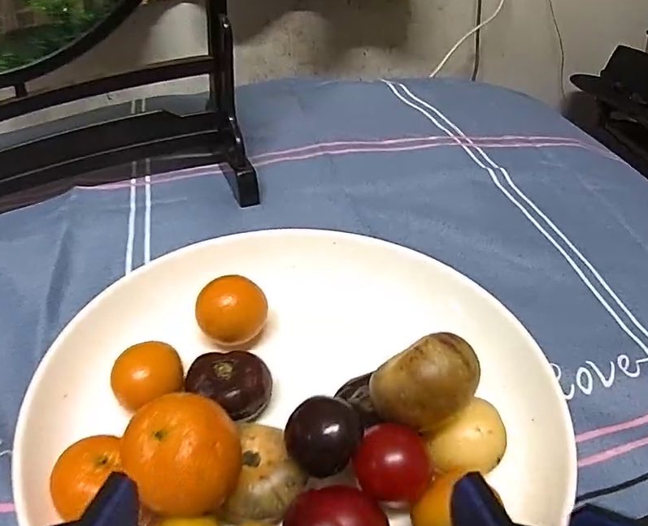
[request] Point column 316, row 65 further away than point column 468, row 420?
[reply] Yes
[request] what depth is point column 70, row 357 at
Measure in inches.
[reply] 8.9 in
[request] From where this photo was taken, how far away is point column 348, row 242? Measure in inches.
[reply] 11.8 in
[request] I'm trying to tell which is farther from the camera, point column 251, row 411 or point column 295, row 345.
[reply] Point column 295, row 345
